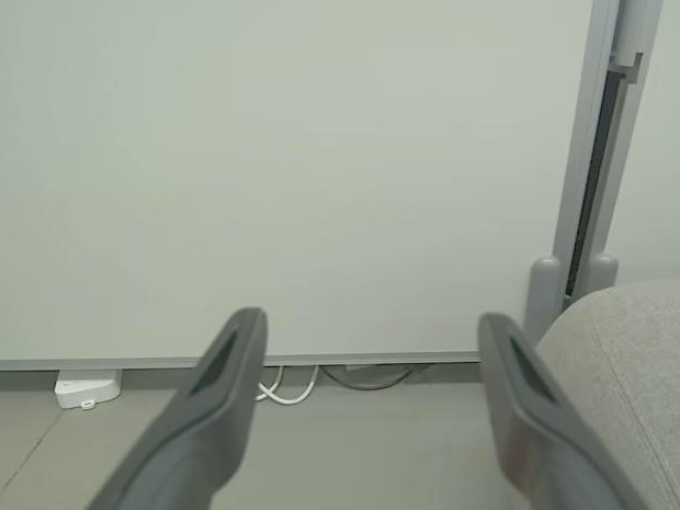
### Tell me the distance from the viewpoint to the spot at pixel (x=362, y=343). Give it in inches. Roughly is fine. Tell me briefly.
Looks like 32 inches.

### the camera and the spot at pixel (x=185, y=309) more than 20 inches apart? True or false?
True.

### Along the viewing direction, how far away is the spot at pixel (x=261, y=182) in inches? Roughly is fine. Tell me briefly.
The depth is 27 inches.

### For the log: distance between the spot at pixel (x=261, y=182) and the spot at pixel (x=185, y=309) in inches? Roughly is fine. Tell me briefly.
That's roughly 9 inches.

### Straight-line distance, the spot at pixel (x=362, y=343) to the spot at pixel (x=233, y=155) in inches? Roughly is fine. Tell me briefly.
Roughly 13 inches.

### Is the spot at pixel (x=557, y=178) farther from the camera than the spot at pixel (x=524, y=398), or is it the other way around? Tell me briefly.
That would be the spot at pixel (x=557, y=178).

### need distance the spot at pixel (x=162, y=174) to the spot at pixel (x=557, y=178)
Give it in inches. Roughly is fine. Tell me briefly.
That's roughly 20 inches.

